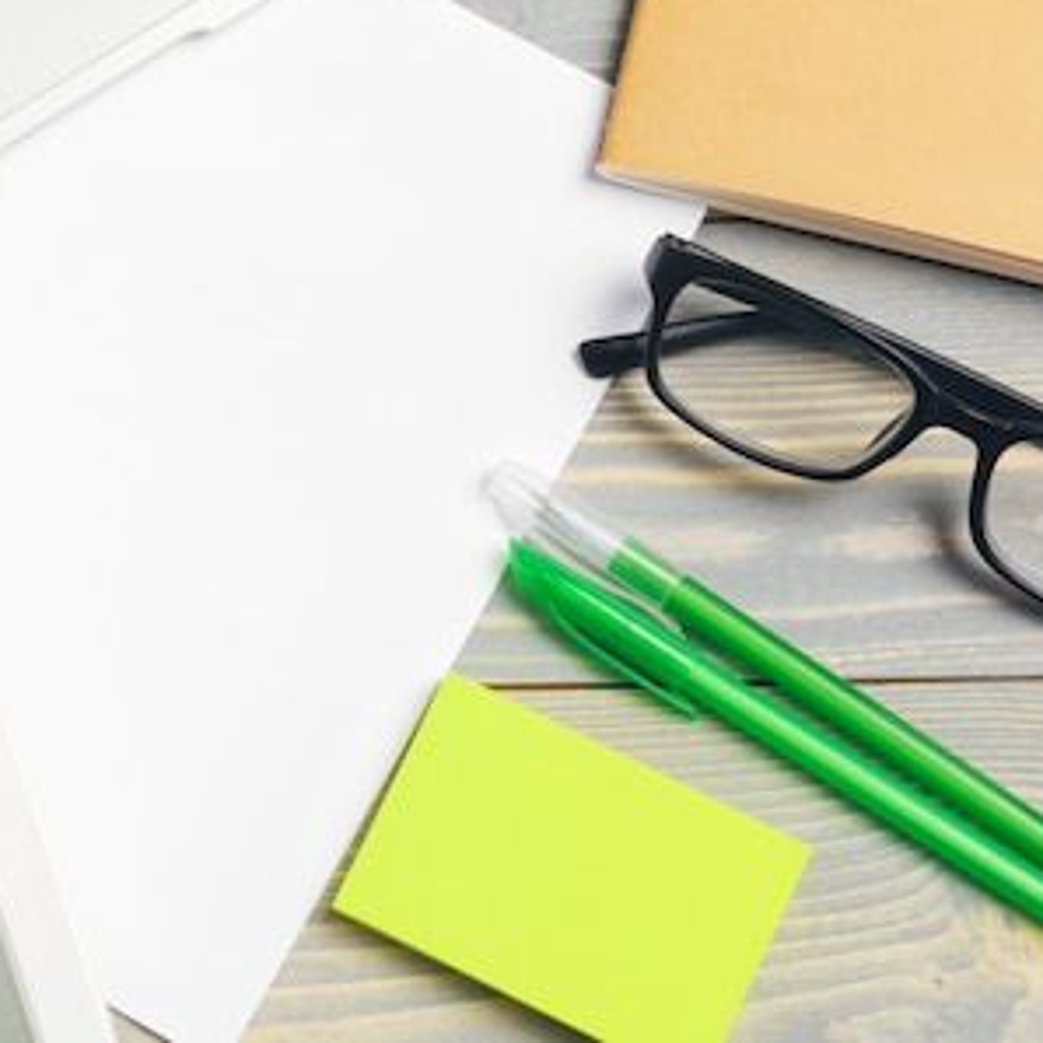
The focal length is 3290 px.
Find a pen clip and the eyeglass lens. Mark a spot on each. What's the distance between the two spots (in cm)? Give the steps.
Pen clip: at (593, 645), depth ~ 65.1 cm
Eyeglass lens: at (778, 383), depth ~ 66.5 cm
Difference in the image plane ~ 6.5 cm
Depth difference = 66.5 - 65.1 = 1.4 cm
Distance = sqrt(difference in the image plane**2 + depth difference**2) = sqrt(6.5**2 + 1.4**2) = 6.6 cm
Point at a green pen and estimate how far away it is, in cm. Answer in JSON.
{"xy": [817, 757], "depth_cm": 64.5}
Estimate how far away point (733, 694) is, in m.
0.647
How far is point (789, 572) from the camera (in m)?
0.659
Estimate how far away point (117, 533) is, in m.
0.653
